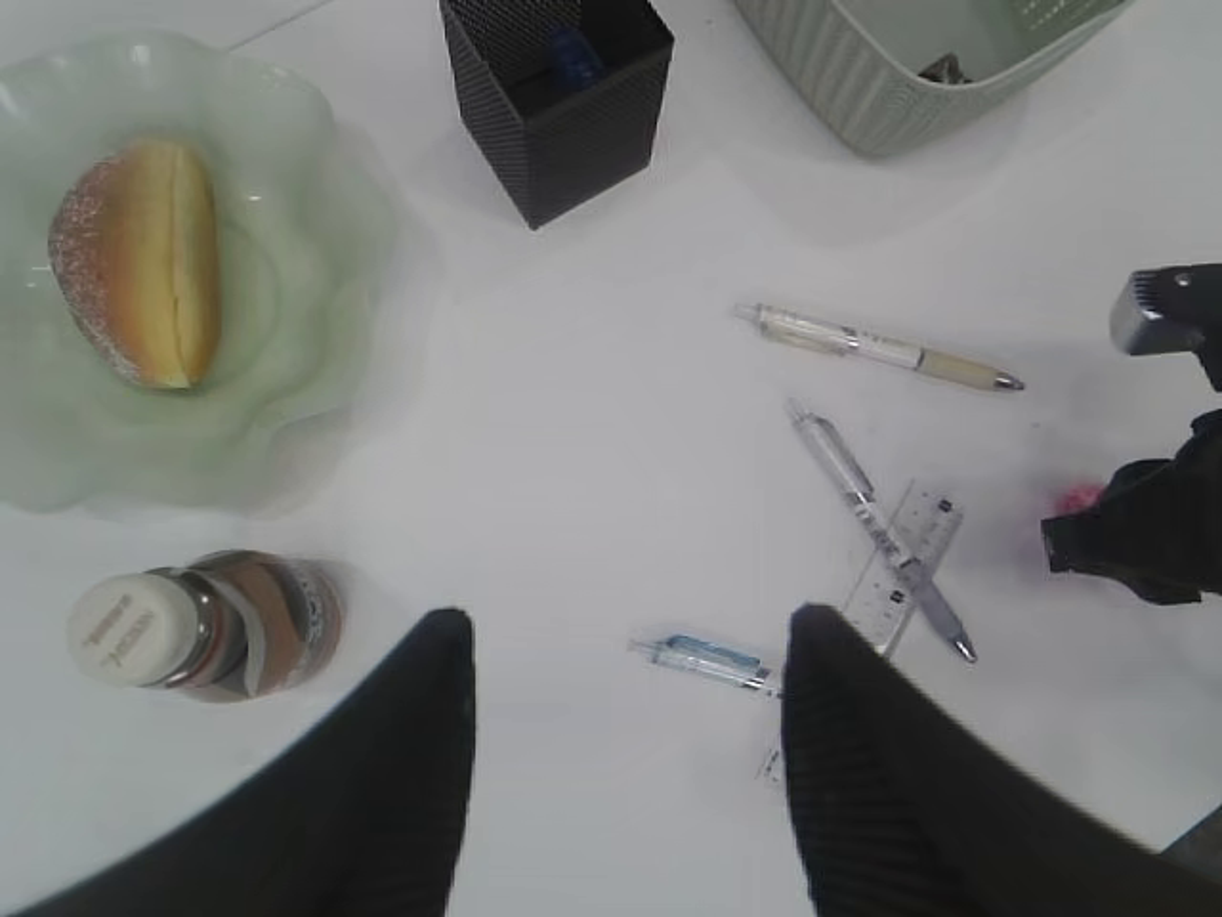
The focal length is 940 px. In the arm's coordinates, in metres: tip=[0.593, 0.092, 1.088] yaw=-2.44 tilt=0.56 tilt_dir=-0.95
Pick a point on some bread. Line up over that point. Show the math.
Bread: at (134, 230)
Spot straight below the gripper: (581, 629)
Error right in the picture ≈ -0.192 m
Error up in the picture ≈ 0.165 m
Picture right, in the arm's axes = (cos(yaw), sin(yaw)) = (cos(-2.44), sin(-2.44)) = (-0.764, -0.645)
Picture up, in the arm's axes = (-sin(yaw), cos(yaw)) = (0.645, -0.764)
Move = error right · picture right + error up · picture up = -0.192 · (-0.764, -0.645) + 0.165 · (0.645, -0.764) = (0.253, -0.002) m
Goal = tip + move = (0.593, 0.092) + (0.253, -0.002) = (0.846, 0.090) m
Distance to move = √(0.253² + (-0.002)²) = 0.253 m
Lined up to begin with (within 0.02 m)? 0.253 ≥ 0.02, so no
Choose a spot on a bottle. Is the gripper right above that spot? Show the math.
Bottle: at (235, 625)
Spot straight below the gripper: (581, 629)
Error right in the picture ≈ -0.117 m
Error up in the picture ≈ 0.003 m
Picture right, in the arm's axes = (cos(yaw), sin(yaw)) = (cos(-2.44), sin(-2.44)) = (-0.764, -0.645)
Picture up, in the arm's axes = (-sin(yaw), cos(yaw)) = (0.645, -0.764)
Move = error right · picture right + error up · picture up = -0.117 · (-0.764, -0.645) + 0.003 · (0.645, -0.764) = (0.091, 0.073) m
Goal = tip + move = (0.593, 0.092) + (0.091, 0.073) = (0.684, 0.165) m
Distance to move = √(0.091² + 0.073²) = 0.117 m
Lined up (within 0.02 m)? 0.117 ≥ 0.02, so no
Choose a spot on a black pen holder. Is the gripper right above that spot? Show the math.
Black pen holder: at (558, 142)
Spot straight below the gripper: (581, 629)
Error right in the picture ≈ -0.014 m
Error up in the picture ≈ 0.200 m
Picture right, in the arm's axes = (cos(yaw), sin(yaw)) = (cos(-2.44), sin(-2.44)) = (-0.764, -0.645)
Picture up, in the arm's axes = (-sin(yaw), cos(yaw)) = (0.645, -0.764)
Move = error right · picture right + error up · picture up = -0.014 · (-0.764, -0.645) + 0.200 · (0.645, -0.764) = (0.140, -0.144) m
Goal = tip + move = (0.593, 0.092) + (0.140, -0.144) = (0.733, -0.052) m
Distance to move = √(0.140² + (-0.144)²) = 0.201 m
Lined up (within 0.02 m)? 0.201 ≥ 0.02, so no
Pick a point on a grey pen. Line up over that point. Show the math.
Grey pen: at (825, 444)
Spot straight below the gripper: (581, 629)
Error right in the picture ≈ 0.116 m
Error up in the picture ≈ 0.088 m
Picture right, in the arm's axes = (cos(yaw), sin(yaw)) = (cos(-2.44), sin(-2.44)) = (-0.764, -0.645)
Picture up, in the arm's axes = (-sin(yaw), cos(yaw)) = (0.645, -0.764)
Move = error right · picture right + error up · picture up = 0.116 · (-0.764, -0.645) + 0.088 · (0.645, -0.764) = (-0.032, -0.142) m
Goal = tip + move = (0.593, 0.092) + (-0.032, -0.142) = (0.561, -0.050) m
Distance to move = √((-0.032)² + (-0.142)²) = 0.146 m
Lined up to begin with (within 0.02 m)? 0.146 ≥ 0.02, so no
